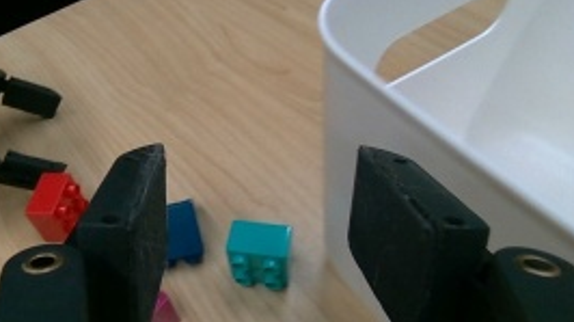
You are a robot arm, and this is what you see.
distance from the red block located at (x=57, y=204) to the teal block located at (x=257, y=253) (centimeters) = 12.4
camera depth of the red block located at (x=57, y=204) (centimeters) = 27.6
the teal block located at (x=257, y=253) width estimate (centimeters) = 3.0
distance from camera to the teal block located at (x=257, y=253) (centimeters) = 23.4
